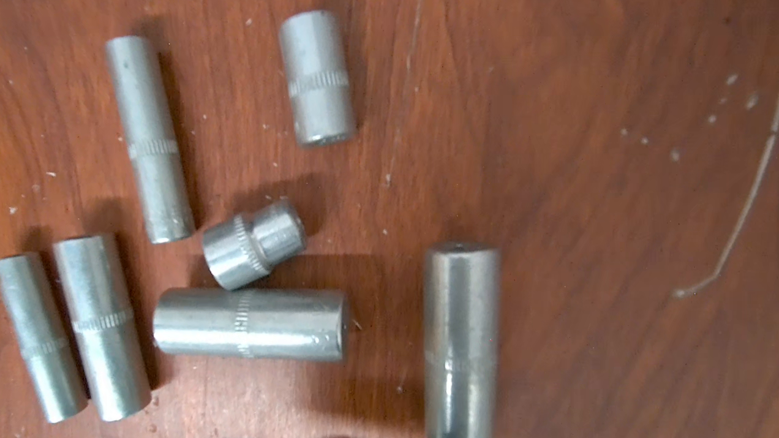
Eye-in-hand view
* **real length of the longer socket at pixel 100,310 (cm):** 4.6
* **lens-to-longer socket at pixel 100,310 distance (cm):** 10.8
